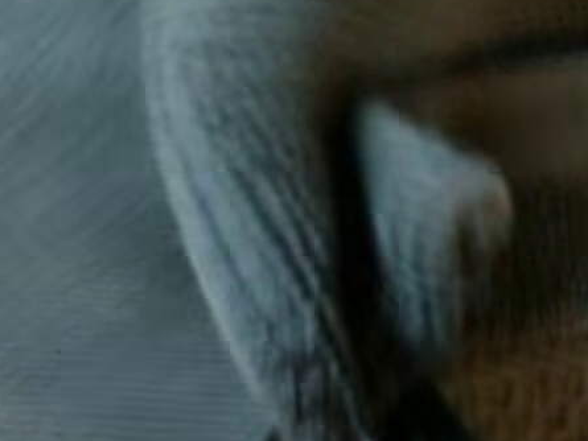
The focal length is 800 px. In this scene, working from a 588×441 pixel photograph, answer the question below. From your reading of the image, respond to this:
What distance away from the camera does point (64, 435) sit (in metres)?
0.175

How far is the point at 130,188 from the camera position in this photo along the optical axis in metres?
0.162

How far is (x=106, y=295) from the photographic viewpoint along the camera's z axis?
0.551ft

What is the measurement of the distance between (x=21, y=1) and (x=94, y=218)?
1.73 inches

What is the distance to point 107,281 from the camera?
0.167 meters

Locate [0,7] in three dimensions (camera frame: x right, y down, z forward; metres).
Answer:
(-0.057, -0.042, 0.162)

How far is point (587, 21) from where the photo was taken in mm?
131

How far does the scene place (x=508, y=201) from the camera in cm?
13.1

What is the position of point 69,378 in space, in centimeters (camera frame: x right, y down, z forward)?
(-4.8, 3.4, 17.2)

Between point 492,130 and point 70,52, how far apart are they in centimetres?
8.3

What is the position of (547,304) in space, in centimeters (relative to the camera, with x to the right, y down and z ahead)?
(4.3, 1.4, 13.4)

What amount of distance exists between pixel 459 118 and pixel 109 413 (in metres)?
0.097

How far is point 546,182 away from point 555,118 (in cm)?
1.1

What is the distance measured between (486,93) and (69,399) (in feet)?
0.352

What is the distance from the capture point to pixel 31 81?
0.164 m

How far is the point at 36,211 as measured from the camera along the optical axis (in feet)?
0.551

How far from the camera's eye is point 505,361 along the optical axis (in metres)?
0.135
